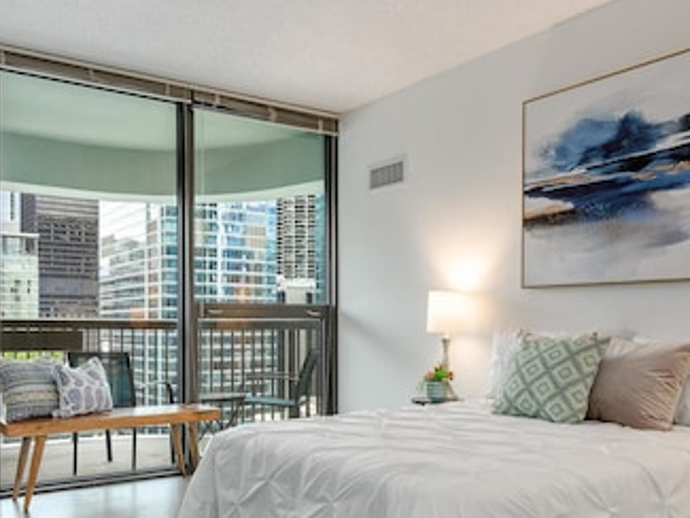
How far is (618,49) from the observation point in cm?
386

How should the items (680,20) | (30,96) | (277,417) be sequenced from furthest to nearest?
(277,417) > (30,96) > (680,20)

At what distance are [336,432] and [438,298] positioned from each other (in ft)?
5.77

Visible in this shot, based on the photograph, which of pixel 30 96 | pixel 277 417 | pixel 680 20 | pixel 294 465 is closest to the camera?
pixel 294 465

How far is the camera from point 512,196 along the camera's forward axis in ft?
14.3

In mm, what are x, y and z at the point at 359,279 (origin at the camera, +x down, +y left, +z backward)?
(165, -101, -5451)

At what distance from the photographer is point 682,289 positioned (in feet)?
11.5

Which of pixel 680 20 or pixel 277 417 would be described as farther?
pixel 277 417

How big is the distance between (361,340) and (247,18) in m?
2.49

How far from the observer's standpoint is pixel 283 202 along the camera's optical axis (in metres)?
5.55

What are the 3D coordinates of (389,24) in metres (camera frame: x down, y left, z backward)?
(-1.25, -0.23, -4.06)

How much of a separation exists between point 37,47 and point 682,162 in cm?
354

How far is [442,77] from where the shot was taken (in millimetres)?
4861

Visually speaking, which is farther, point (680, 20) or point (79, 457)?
point (79, 457)

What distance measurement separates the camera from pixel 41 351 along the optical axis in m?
4.34

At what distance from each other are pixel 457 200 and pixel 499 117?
56cm

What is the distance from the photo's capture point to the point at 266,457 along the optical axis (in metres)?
2.63

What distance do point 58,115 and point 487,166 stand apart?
2.71 m

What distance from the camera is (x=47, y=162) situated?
14.8ft

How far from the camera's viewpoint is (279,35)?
416 centimetres

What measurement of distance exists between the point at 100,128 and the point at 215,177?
857mm

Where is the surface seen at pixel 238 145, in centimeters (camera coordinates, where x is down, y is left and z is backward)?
(-82, 79, -532)

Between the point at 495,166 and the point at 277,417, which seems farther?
the point at 277,417
